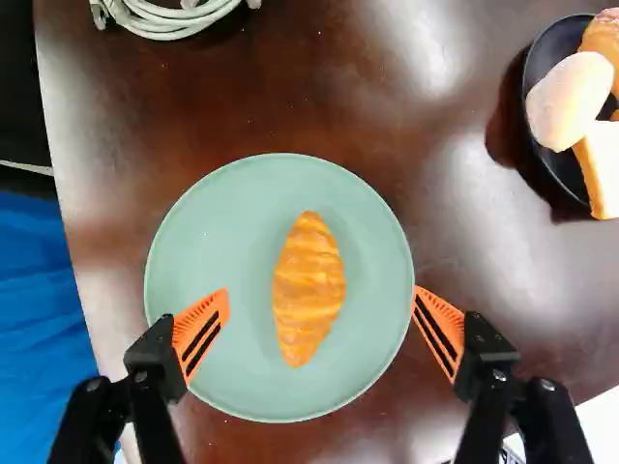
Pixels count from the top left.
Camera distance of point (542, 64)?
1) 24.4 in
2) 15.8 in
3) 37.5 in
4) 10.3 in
4
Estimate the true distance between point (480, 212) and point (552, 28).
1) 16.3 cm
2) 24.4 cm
2
